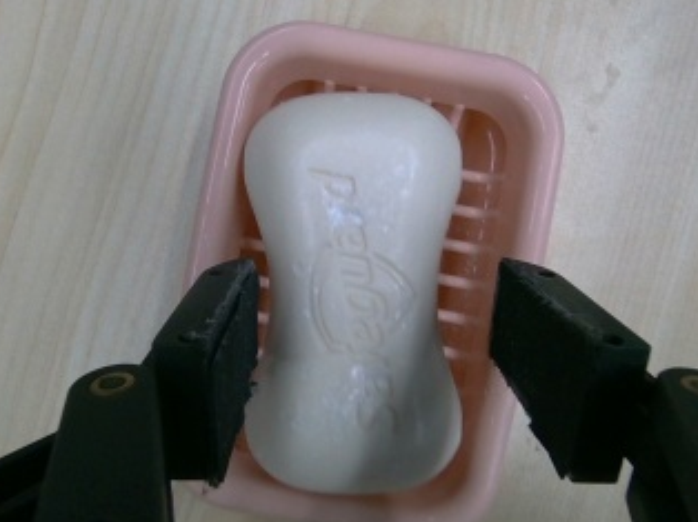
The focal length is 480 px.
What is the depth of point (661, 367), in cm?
15.0
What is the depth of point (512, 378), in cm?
9.1
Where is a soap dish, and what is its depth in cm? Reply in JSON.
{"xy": [305, 58], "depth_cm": 12.0}
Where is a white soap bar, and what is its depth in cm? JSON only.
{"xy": [352, 154], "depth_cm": 10.3}
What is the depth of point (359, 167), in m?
0.103
